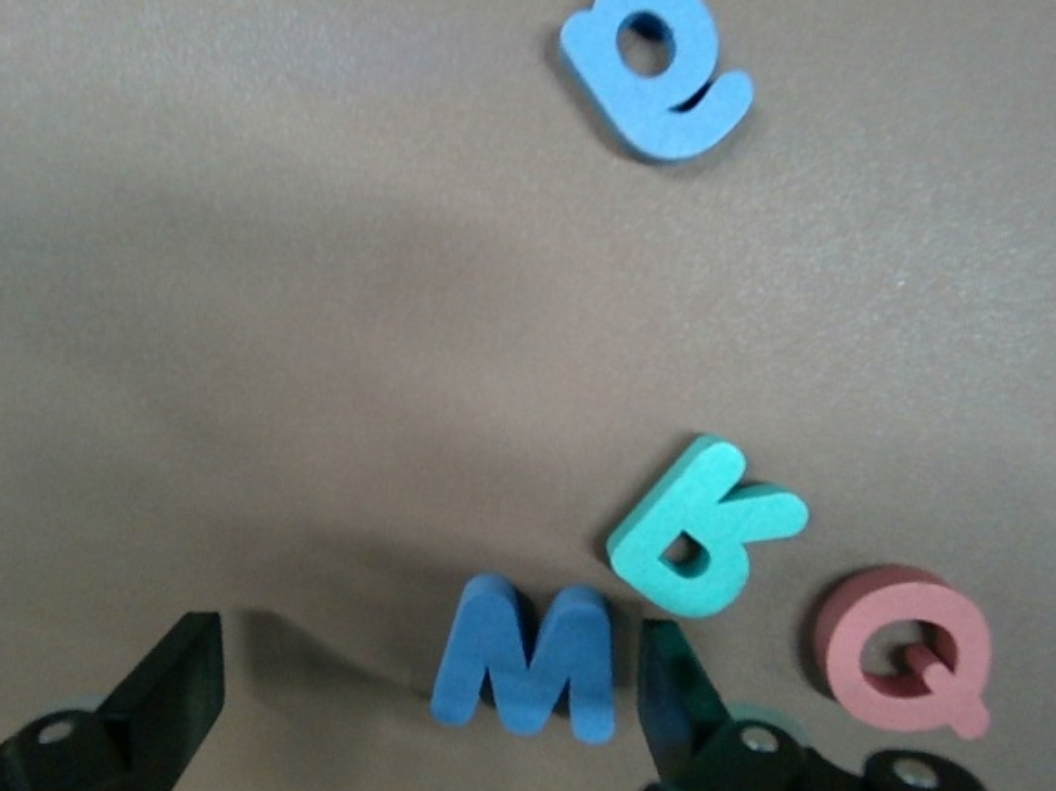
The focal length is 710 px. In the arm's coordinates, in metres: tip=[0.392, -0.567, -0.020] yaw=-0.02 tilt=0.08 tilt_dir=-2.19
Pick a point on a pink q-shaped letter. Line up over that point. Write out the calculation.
Pink q-shaped letter: pixel (936, 696)
Where the gripper would land: (432, 653)
Offset right in the picture ≈ 0.102 m
Offset up in the picture ≈ 0.002 m
Picture right, in the arm's axes = (cos(yaw), sin(yaw)) = (cos(-0.02), sin(-0.02)) = (1.000, -0.020)
Picture up, in the arm's axes = (-sin(yaw), cos(yaw)) = (0.020, 1.000)
Move = offset right × picture right + offset up × picture up = 0.102 × (1.000, -0.020) + 0.002 × (0.020, 1.000) = (0.102, 0.000) m
Target = tip + move = (0.392, -0.567) + (0.102, 0.000) = (0.494, -0.567) m
Length of the move = √(0.102² + 0.000²) = 0.102 m
Lined up to begin with (within 0.02 m)? 0.102 ≥ 0.02, so no
